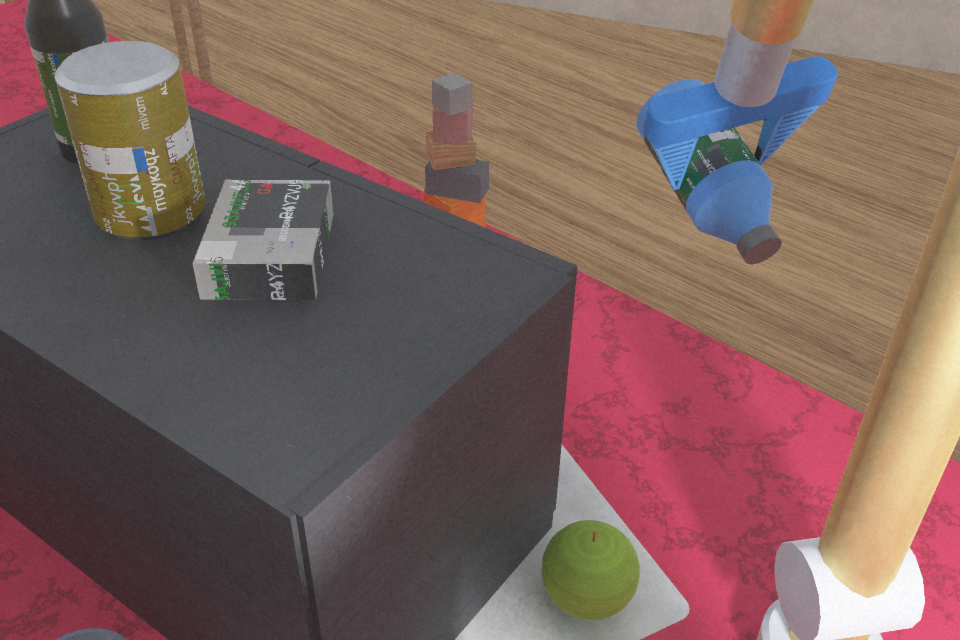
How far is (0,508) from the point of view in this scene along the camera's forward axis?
78.3cm

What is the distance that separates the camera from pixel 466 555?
0.653 metres

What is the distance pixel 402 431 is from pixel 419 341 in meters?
0.073

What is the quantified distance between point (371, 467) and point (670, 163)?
34.8 cm

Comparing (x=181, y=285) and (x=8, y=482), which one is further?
(x=8, y=482)

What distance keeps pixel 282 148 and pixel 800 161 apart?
1.996 meters

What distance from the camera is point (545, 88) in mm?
2792

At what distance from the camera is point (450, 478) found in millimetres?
587

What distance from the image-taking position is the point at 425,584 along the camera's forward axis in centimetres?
61.6

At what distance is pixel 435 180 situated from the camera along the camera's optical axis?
3.467 feet

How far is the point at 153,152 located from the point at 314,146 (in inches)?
25.47

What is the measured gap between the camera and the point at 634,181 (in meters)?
2.394

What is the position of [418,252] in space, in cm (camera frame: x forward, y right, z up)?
(64.4, -4.0, 4.4)

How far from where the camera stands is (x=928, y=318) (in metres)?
0.470

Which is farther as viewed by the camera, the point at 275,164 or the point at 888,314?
the point at 888,314

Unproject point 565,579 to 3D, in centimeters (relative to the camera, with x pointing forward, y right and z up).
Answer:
(67.5, 5.9, -17.8)

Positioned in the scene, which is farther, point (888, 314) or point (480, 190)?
point (888, 314)
